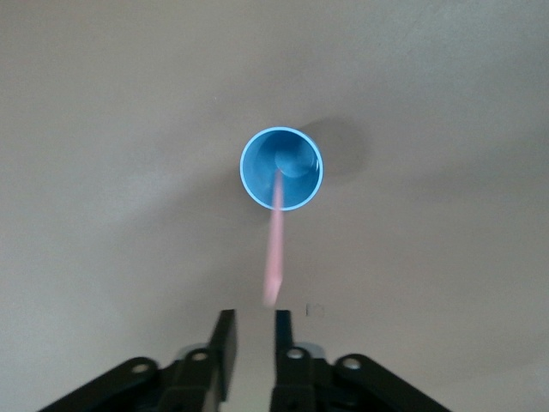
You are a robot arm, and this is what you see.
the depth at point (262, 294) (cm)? 46.7 centimetres or so.
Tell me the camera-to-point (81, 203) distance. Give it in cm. I'd estimate 48.3 centimetres.
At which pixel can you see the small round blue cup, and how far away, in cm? (281, 168), 41.4 centimetres
